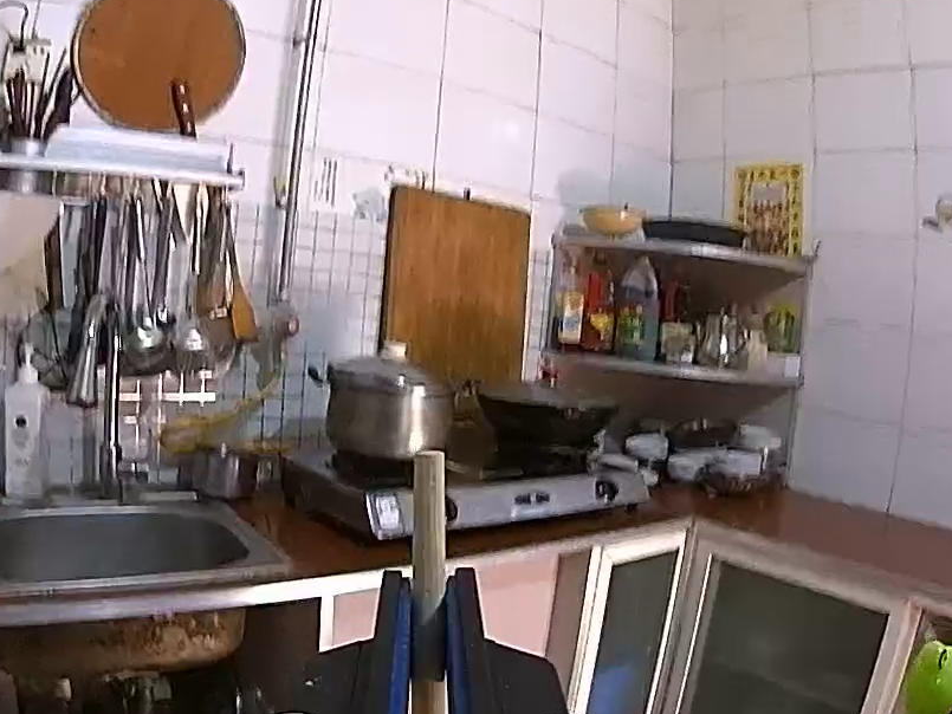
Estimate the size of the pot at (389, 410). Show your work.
True size ≈ 23.8 cm
Edge pixels: (325, 424), (448, 386)
Size in pixels = √((448 − 325)² + (424 − 386)²) = 129 px
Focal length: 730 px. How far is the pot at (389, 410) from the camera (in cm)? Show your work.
Distance from the camera = focal length × true size ÷ size in pixels = 730 × 23.8 ÷ 129 = 134.7 cm
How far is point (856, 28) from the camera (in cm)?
166.9
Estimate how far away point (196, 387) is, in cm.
144.5
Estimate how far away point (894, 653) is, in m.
1.148
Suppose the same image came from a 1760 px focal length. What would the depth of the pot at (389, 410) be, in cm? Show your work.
Distance from the camera = focal length × true size ÷ size in pixels = 1760 × 23.8 ÷ 129 = 324.7 cm
